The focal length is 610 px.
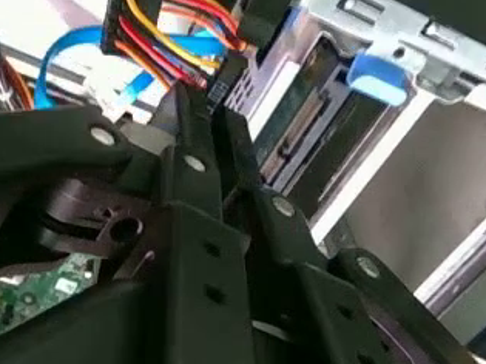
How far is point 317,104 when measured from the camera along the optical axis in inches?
7.61

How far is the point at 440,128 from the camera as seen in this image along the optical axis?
27.9 cm

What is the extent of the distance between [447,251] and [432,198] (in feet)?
0.098

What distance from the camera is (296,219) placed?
13.6 centimetres

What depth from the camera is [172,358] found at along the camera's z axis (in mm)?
72

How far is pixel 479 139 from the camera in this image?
252mm

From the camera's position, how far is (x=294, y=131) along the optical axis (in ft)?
0.652

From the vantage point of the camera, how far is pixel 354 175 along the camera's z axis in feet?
0.676

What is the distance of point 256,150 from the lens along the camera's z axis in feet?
0.678

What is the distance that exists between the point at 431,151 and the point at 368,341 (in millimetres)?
196

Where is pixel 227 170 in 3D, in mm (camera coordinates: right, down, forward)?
(-4, -3, 146)

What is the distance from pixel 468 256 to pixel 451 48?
0.256ft

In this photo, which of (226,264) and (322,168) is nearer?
(226,264)

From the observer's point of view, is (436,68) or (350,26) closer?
(350,26)

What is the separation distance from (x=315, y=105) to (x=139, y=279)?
112 mm

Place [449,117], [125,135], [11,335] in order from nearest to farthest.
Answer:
1. [11,335]
2. [125,135]
3. [449,117]

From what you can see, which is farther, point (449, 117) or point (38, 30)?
point (38, 30)

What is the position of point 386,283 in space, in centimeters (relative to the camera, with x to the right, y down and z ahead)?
(2.8, 2.0, 12.9)

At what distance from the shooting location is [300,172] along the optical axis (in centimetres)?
20.4

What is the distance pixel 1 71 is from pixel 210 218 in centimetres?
18.6

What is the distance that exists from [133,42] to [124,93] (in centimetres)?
10.1

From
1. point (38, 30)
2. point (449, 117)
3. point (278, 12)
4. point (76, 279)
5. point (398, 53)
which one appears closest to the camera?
point (278, 12)

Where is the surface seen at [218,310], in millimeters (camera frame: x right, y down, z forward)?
(-4, 18, 85)
